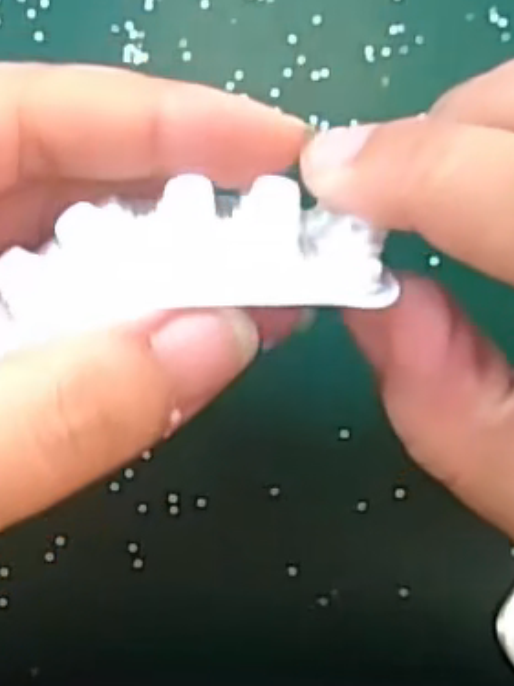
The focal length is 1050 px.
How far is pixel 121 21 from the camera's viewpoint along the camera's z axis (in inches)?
8.66

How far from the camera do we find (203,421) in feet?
0.78

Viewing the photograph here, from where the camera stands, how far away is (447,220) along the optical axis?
14.1cm

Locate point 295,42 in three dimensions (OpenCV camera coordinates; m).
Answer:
(0.008, -0.064, 0.225)

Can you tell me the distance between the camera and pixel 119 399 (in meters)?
0.14

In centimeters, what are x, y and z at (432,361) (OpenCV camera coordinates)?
(2.5, 0.3, 15.6)

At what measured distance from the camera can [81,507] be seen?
23.5 cm

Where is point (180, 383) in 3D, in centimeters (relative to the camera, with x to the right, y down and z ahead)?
(-1.1, 0.6, 14.7)

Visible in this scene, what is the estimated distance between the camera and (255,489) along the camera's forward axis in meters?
0.24

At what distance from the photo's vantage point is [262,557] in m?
0.24

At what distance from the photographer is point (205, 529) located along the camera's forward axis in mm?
237

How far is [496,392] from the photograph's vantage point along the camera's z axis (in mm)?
158
